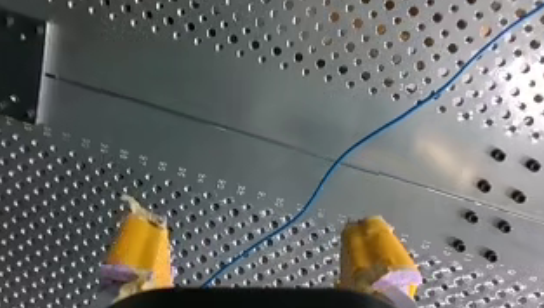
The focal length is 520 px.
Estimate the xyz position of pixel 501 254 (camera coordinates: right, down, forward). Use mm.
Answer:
(208, 91, 486)

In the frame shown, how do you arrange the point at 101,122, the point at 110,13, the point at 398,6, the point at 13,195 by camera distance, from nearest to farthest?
1. the point at 398,6
2. the point at 110,13
3. the point at 101,122
4. the point at 13,195

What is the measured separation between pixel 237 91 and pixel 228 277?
0.193m

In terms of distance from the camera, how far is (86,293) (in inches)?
21.93

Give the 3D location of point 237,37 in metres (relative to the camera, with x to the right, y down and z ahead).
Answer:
(-0.030, -0.102, 0.457)

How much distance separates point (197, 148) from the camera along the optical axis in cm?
49.3

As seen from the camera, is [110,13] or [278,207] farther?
[278,207]

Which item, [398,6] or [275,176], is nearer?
[398,6]

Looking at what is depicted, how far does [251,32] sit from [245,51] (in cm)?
1.7

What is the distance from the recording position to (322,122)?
1.544ft

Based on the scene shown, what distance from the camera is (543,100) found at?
0.443 metres

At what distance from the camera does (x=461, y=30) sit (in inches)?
17.06

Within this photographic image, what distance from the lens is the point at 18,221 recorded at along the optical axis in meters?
0.543

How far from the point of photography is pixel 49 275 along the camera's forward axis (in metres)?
0.556

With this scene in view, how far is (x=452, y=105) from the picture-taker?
452 mm

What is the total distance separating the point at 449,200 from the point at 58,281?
1.338 feet

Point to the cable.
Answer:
(400,117)

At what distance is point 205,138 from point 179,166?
0.039 meters
